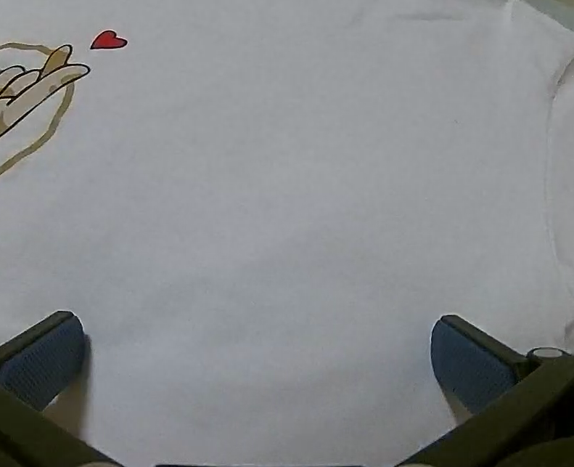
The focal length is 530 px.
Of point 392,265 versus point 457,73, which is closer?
point 392,265

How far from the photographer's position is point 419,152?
186 mm

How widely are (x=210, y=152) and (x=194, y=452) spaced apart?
98mm

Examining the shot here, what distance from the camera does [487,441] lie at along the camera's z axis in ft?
0.222

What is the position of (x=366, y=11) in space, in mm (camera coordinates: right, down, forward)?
(38, -101, 232)

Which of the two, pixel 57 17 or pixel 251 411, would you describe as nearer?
pixel 251 411

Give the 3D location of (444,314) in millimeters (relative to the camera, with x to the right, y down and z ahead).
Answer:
(42, 22, 139)

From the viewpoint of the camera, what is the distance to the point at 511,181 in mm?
182

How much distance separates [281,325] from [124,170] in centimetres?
7.4

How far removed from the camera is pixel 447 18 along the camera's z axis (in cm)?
23.5

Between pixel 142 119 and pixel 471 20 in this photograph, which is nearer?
pixel 142 119

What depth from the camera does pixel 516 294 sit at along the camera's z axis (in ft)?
0.507

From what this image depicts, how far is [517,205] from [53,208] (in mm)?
156

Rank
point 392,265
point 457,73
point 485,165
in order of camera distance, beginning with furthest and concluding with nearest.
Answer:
1. point 457,73
2. point 485,165
3. point 392,265

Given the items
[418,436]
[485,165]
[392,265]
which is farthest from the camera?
[485,165]

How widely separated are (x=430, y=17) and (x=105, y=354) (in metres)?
0.202

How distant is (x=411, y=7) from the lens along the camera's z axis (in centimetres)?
23.8

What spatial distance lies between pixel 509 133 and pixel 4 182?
0.187 metres

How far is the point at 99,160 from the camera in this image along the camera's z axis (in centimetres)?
17.6

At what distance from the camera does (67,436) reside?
0.219ft

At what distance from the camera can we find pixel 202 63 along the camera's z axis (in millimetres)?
206

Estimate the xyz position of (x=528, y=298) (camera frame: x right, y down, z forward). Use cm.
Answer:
(7.4, 2.1, 15.4)

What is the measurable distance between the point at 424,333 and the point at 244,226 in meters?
0.063
